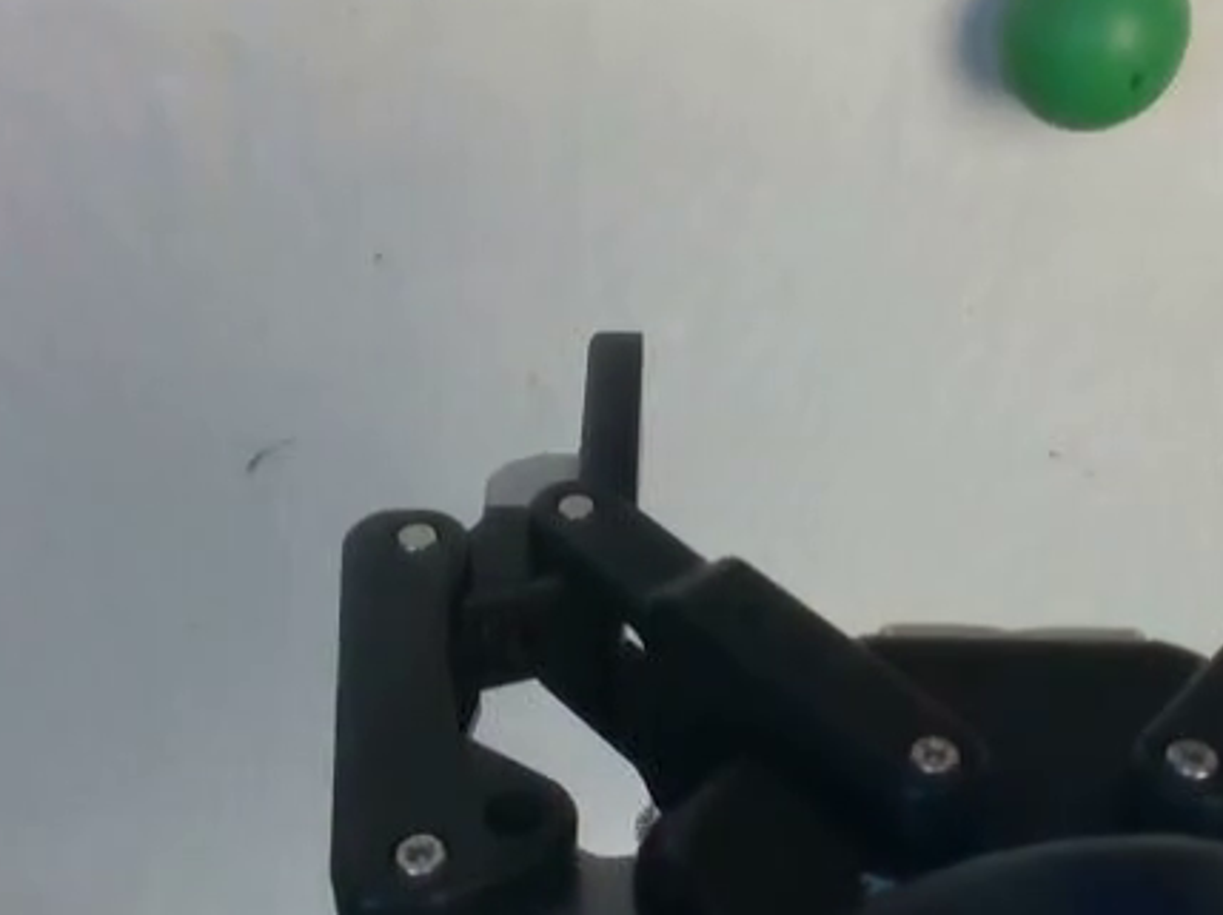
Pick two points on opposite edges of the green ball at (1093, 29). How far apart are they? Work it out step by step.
Actual size ≈ 4.1 cm
Edges: (1002, 29), (1190, 29)
Size in the image = 1190 - 1002 = 188 px
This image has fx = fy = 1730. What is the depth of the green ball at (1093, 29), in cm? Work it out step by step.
Depth = focal length * actual size / size in the image = 1730 * 4.1 / 188 = 37.7 cm
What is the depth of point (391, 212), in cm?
43.7
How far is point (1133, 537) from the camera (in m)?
0.528
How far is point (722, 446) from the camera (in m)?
0.492
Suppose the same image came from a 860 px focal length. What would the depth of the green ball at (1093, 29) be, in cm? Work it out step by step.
Depth = focal length * actual size / size in the image = 860 * 4.1 / 188 = 18.8 cm
